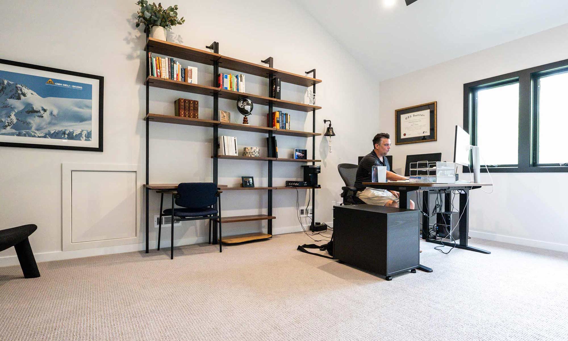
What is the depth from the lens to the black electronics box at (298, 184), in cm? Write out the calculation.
Edge pixels: (285, 184), (308, 184)
Physical size across the line of sight ≈ 33.8 cm
Size in pixels = 308 − 285 = 23 px
Focal length ≈ 300 px
Distance = focal length × physical size ÷ size in pixels = 300 × 33.8 ÷ 23 = 440.9 cm
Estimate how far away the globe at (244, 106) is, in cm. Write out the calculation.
Edge pixels: (244, 97), (244, 116)
Physical size across the line of sight ≈ 24.1 cm
Size in pixels = 116 − 97 = 19 px
Distance = focal length × physical size ÷ size in pixels = 300 × 24.1 ÷ 19 = 380.5 cm
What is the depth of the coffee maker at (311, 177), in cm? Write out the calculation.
Edge pixels: (311, 165), (311, 186)
Physical size across the line of sight ≈ 31.8 cm
Size in pixels = 186 − 165 = 21 px
Distance = focal length × physical size ÷ size in pixels = 300 × 31.8 ÷ 21 = 454.3 cm
